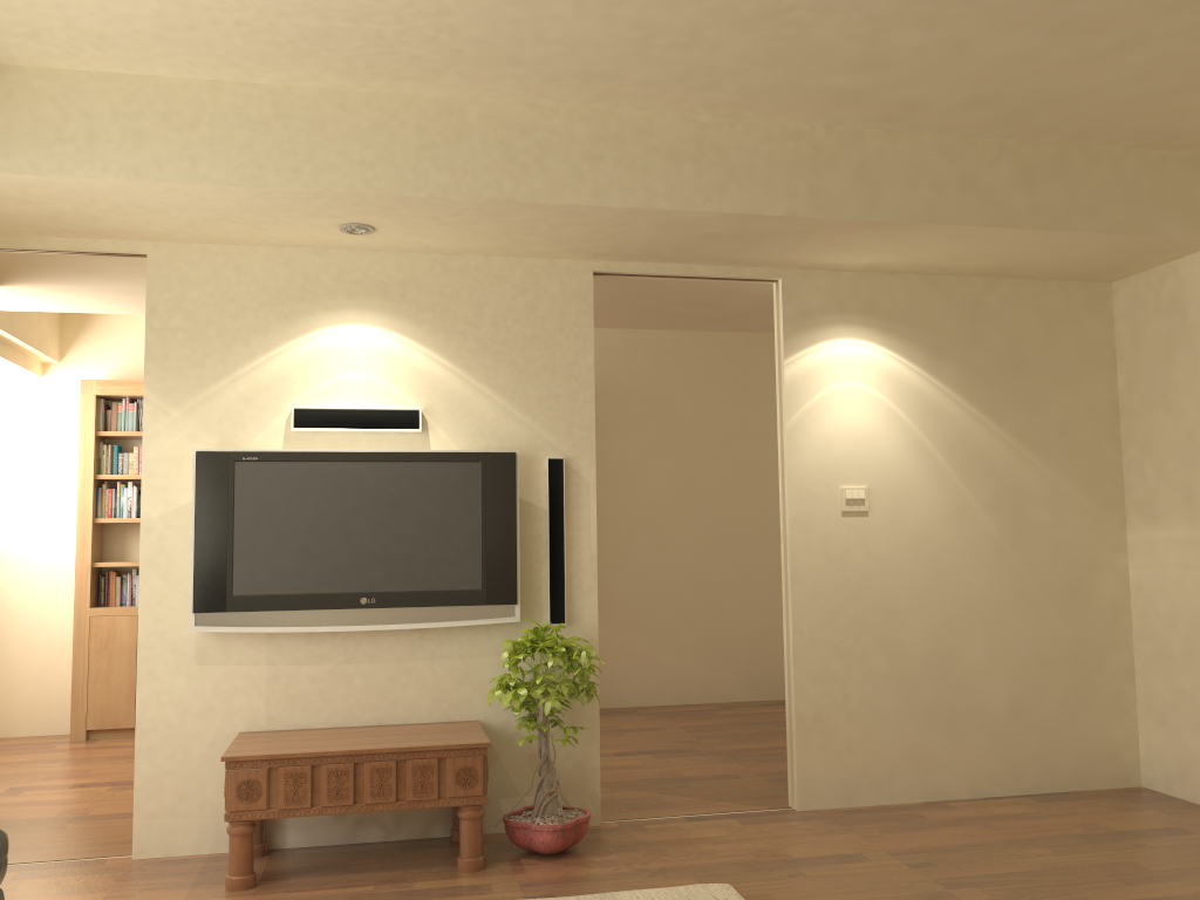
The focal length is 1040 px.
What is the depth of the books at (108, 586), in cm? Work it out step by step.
Edges: (109, 571), (109, 606)
Physical size ~ 24.7 cm
Apparent size = 606 - 571 = 35 px
Depth = focal length * physical size / apparent size = 1040 * 24.7 / 35 = 733.9 cm
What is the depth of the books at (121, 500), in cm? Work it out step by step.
Edges: (121, 483), (119, 518)
Physical size ~ 24.4 cm
Apparent size = sqrt((121 - 119)**2 + (518 - 483)**2) = 35 px
Depth = focal length * physical size / apparent size = 1040 * 24.4 / 35 = 725.0 cm
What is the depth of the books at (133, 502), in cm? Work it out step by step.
Edges: (133, 482), (132, 518)
Physical size ~ 25.3 cm
Apparent size = sqrt((133 - 132)**2 + (518 - 482)**2) = 36 px
Depth = focal length * physical size / apparent size = 1040 * 25.3 / 36 = 730.9 cm
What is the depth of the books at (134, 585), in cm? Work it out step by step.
Edges: (134, 570), (133, 606)
Physical size ~ 25.4 cm
Apparent size = sqrt((134 - 133)**2 + (606 - 570)**2) = 36 px
Depth = focal length * physical size / apparent size = 1040 * 25.4 / 36 = 733.8 cm
